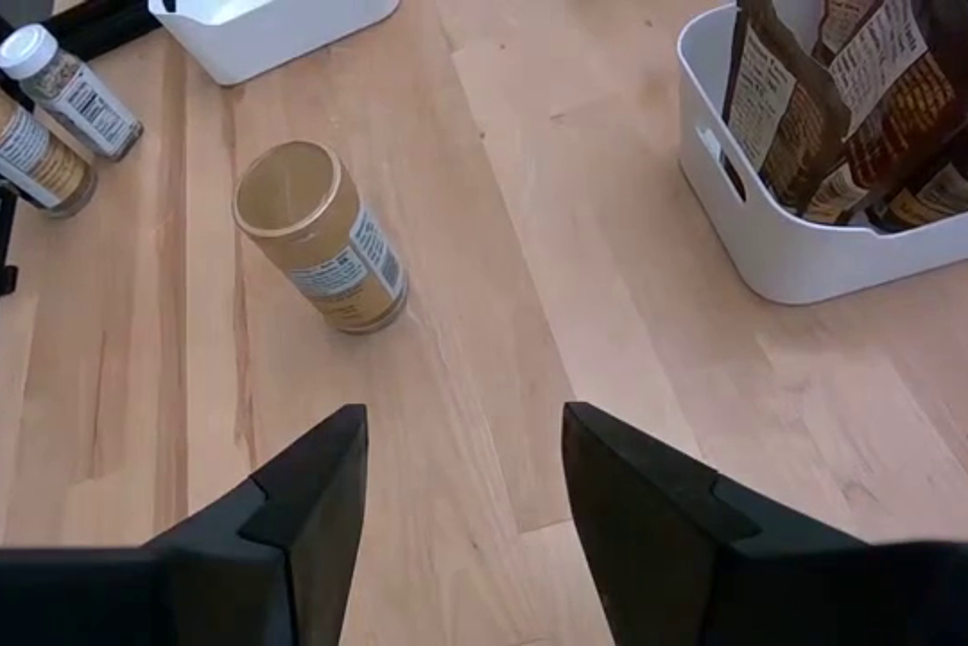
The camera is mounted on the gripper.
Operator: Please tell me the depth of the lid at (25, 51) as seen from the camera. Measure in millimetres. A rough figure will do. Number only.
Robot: 430
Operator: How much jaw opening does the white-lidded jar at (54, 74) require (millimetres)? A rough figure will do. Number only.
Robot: 48
